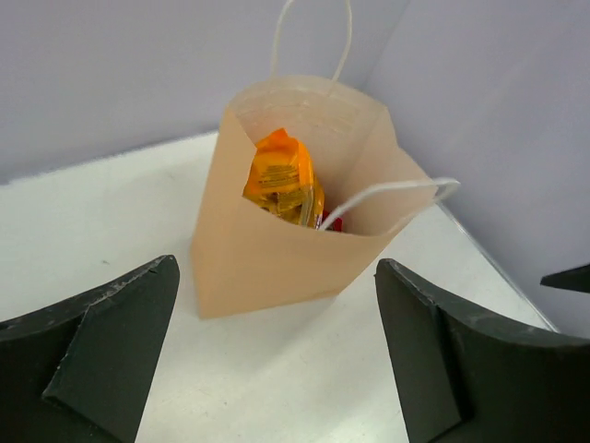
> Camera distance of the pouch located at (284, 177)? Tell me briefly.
The depth is 37.4 cm.
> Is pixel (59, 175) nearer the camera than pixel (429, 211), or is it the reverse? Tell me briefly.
Pixel (59, 175) is closer.
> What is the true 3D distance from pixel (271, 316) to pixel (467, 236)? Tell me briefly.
Just about 43.5 cm.
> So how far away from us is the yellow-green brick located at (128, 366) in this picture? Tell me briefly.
This image doesn't seem to have a yellow-green brick in it.
